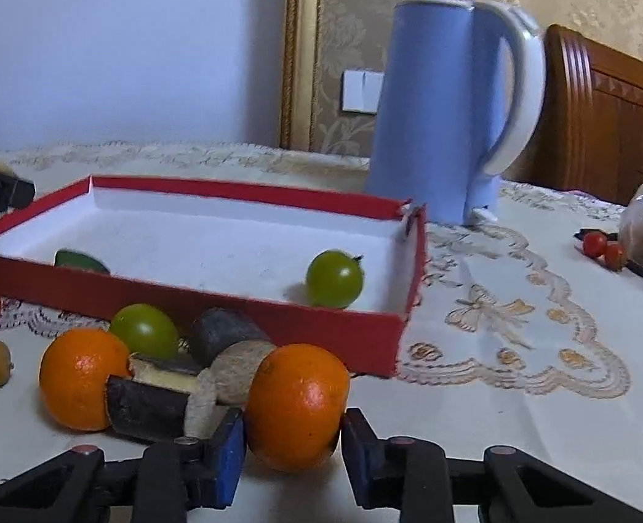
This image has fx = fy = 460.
Estimate the distance from the camera to the spot at (70,209). Measure in centimeters. Tell me briefly.
About 39.3 cm from the camera.
Is the spot at (395,421) nearer than 10 cm to the camera or not? (Y/N)
N
Distance from the spot at (227,122) to the spot at (640,294) (centimeters)? Tell me briefly.
roughly 92.7 cm
